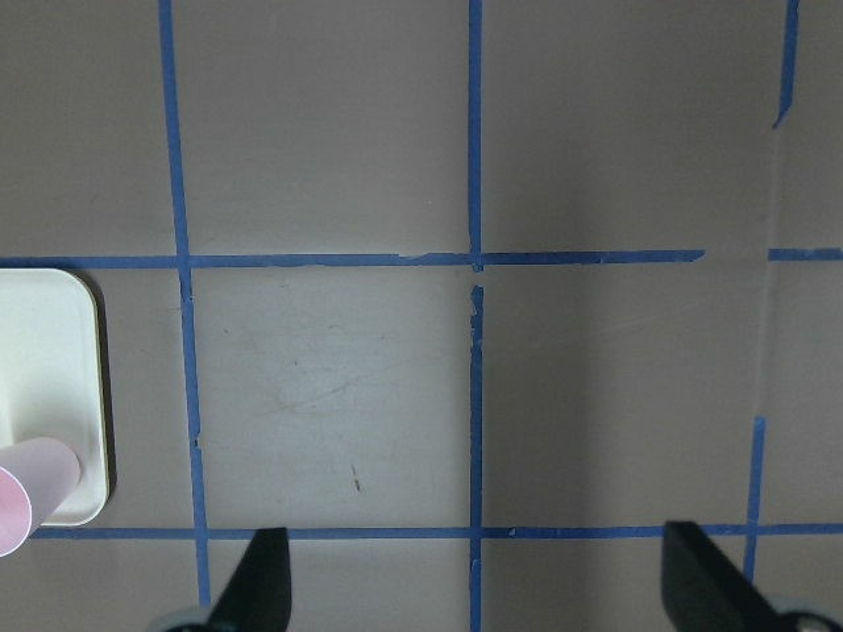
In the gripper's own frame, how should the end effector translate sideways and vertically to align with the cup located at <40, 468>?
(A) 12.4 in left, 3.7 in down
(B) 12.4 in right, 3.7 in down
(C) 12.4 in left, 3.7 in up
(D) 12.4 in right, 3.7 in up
A
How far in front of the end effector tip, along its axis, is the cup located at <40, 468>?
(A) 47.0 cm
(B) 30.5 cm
B
